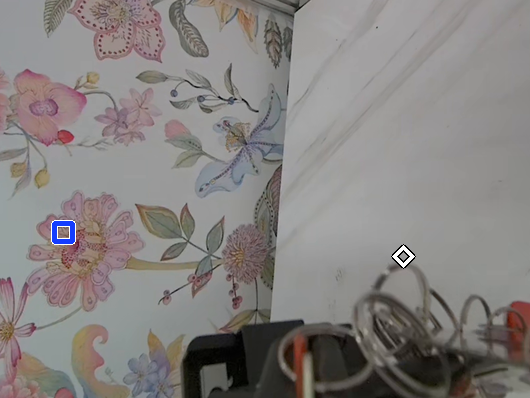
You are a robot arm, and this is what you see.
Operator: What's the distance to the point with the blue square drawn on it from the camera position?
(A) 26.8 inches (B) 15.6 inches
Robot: (A) 26.8 inches
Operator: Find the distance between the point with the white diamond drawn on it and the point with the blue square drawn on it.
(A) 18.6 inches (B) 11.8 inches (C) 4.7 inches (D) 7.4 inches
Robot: (A) 18.6 inches
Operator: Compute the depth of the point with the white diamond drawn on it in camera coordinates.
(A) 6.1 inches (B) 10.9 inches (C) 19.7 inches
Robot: (C) 19.7 inches
